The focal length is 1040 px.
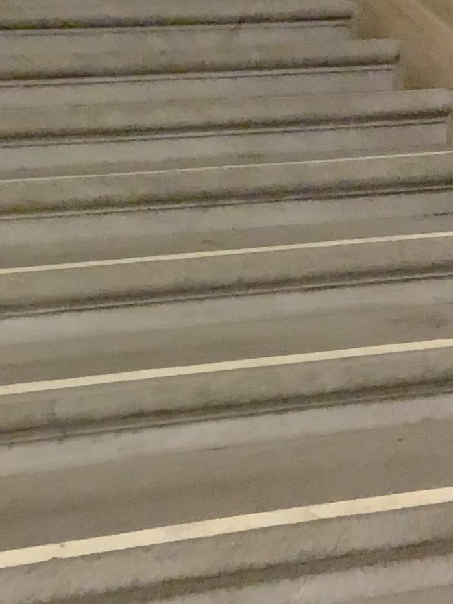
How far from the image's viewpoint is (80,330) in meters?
2.04

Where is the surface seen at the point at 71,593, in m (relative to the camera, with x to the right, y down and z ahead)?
(-0.23, 0.42, 1.53)

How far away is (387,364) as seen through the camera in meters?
2.00

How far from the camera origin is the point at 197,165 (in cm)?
260

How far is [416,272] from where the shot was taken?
2389mm

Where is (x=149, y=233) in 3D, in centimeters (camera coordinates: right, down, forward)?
(-17, -15, 233)

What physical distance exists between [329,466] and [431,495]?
0.21 metres

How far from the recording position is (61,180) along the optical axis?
8.07 feet

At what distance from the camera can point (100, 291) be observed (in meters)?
2.14

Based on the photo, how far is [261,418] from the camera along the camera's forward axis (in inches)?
75.8

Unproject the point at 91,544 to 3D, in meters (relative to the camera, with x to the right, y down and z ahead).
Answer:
(-0.20, 0.36, 1.54)

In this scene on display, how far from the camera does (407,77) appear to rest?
3130 millimetres

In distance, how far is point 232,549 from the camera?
1579 millimetres
